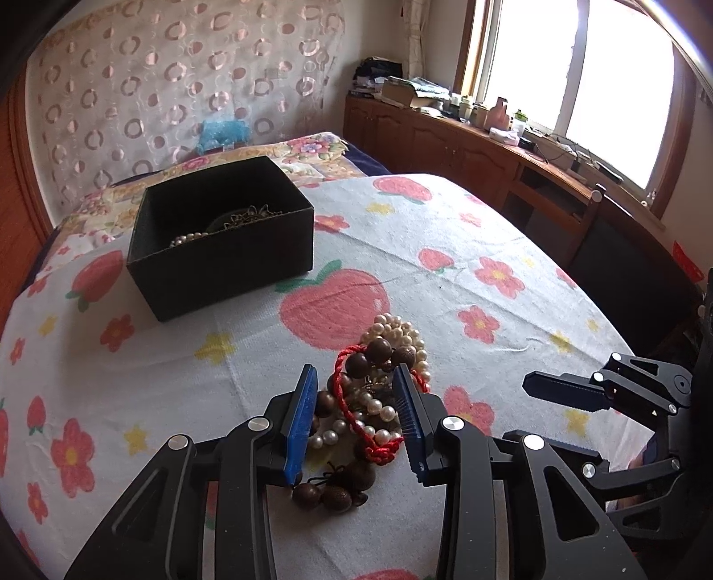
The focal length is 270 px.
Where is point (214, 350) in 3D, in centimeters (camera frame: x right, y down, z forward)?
(-9.0, 3.0, 15.6)

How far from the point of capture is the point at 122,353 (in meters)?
0.140

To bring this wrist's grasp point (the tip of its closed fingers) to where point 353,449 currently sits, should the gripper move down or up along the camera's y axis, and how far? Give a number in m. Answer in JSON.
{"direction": "down", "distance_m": 0.039}

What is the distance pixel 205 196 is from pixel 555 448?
32.3 centimetres

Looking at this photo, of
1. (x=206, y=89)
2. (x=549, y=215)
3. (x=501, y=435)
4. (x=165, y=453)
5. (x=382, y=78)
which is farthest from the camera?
(x=382, y=78)

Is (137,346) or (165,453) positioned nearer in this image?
(165,453)

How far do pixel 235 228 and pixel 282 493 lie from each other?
0.148 metres

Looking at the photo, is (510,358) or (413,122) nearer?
(510,358)

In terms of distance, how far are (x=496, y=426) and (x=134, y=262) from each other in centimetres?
23.9

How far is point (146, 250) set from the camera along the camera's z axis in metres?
0.161

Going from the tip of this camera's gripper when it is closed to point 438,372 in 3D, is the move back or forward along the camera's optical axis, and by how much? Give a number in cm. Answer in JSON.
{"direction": "forward", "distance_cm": 3.5}

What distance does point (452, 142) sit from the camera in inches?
47.44

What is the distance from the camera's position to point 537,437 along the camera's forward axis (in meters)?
0.064

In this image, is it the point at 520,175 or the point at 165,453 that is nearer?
the point at 165,453

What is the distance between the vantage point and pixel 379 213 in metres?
0.285

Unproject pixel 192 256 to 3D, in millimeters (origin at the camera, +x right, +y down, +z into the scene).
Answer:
(-99, -28, 143)

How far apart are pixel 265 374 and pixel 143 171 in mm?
2076

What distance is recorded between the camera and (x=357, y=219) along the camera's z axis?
270mm

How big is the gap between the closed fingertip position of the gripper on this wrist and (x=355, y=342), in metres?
0.044

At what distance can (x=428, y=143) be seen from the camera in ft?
4.406

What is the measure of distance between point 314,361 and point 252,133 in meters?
2.053

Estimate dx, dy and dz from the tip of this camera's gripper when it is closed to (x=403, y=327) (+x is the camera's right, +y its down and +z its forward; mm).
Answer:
(31, -19, 48)

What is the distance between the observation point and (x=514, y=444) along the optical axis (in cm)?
6.9

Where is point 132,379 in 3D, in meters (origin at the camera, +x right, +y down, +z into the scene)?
(-0.147, 0.049, 0.130)

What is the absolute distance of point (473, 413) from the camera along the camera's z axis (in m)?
0.147

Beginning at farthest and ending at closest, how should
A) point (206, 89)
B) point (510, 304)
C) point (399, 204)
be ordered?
point (206, 89) > point (399, 204) > point (510, 304)

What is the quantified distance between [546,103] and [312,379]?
6.332 feet
